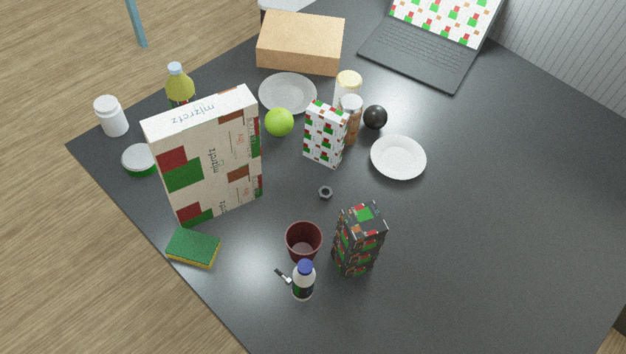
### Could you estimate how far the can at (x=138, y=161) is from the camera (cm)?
Close to 110.2 cm.

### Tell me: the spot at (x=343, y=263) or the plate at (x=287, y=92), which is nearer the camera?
The closer one is the spot at (x=343, y=263).

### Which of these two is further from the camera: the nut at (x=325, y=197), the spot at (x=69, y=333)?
The spot at (x=69, y=333) is further.

